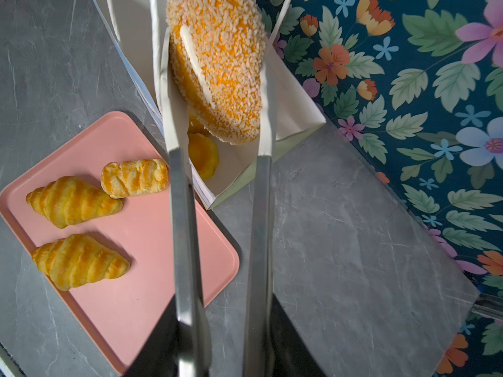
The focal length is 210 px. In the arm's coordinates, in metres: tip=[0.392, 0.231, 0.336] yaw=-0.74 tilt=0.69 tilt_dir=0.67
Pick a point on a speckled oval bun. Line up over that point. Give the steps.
Speckled oval bun: at (216, 65)
Going straight down, the gripper lands at: (199, 246)
Gap right in the image ≈ -0.003 m
Gap up in the image ≈ 0.100 m
Image right, in the arm's axes = (cos(yaw), sin(yaw)) = (cos(-0.74), sin(-0.74)) = (0.738, -0.674)
Image up, in the arm's axes = (-sin(yaw), cos(yaw)) = (0.674, 0.738)
Move = gap right × image right + gap up × image up = -0.003 × (0.738, -0.674) + 0.100 × (0.674, 0.738) = (0.065, 0.076) m
New position = tip + move = (0.392, 0.231) + (0.065, 0.076) = (0.457, 0.307) m
Distance to move = √(0.065² + 0.076²) = 0.100 m
Lined up before moving (within 0.02 m)? 0.100 ≥ 0.02, so no
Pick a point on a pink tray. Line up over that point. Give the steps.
Pink tray: at (152, 277)
Going straight down, the gripper lands at: (199, 246)
Gap right in the image ≈ -0.085 m
Gap up in the image ≈ -0.049 m
Image right, in the arm's axes = (cos(yaw), sin(yaw)) = (cos(-0.74), sin(-0.74)) = (0.738, -0.674)
Image up, in the arm's axes = (-sin(yaw), cos(yaw)) = (0.674, 0.738)
Move = gap right × image right + gap up × image up = -0.085 × (0.738, -0.674) + (-0.049) × (0.674, 0.738) = (-0.096, 0.021) m
New position = tip + move = (0.392, 0.231) + (-0.096, 0.021) = (0.296, 0.252) m
Distance to move = √((-0.096)² + 0.021²) = 0.098 m
Lined up before moving (within 0.02 m)? 0.098 ≥ 0.02, so no
